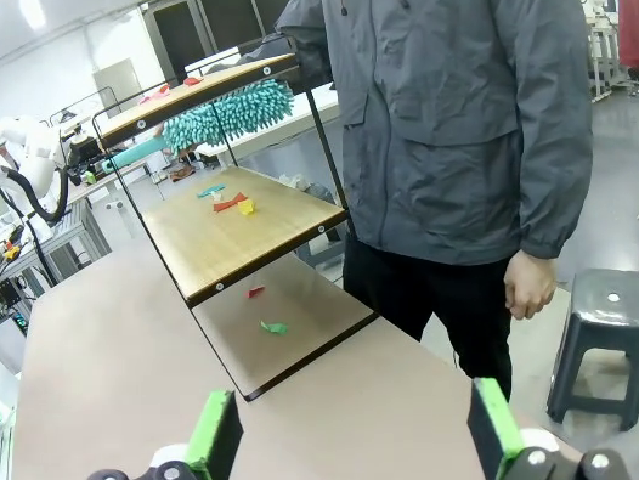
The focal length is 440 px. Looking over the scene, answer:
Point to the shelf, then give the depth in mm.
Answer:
[238, 229], 543 mm

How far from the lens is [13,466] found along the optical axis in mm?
492

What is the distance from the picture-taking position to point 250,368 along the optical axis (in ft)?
1.82

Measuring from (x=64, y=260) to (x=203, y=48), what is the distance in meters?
4.87

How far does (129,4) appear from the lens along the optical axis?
4.92 metres

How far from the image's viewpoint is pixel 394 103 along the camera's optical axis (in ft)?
1.92

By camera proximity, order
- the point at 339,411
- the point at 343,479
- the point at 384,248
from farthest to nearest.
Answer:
the point at 384,248, the point at 339,411, the point at 343,479

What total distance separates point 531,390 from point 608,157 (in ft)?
6.67

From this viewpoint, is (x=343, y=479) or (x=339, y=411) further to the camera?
(x=339, y=411)

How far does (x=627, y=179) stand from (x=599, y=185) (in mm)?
203

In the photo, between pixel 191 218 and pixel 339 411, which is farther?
pixel 191 218

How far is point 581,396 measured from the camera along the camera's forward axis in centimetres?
109.7

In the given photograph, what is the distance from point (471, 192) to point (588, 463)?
1.796 ft

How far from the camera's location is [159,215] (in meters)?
0.70

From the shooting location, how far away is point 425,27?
0.51m

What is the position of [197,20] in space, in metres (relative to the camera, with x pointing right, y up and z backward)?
(-1.887, 3.398, -5.985)

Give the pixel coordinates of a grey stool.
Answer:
(609,314)

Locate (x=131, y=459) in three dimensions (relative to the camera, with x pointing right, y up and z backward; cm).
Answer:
(-23.8, -27.0, -46.3)

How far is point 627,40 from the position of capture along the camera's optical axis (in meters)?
1.47
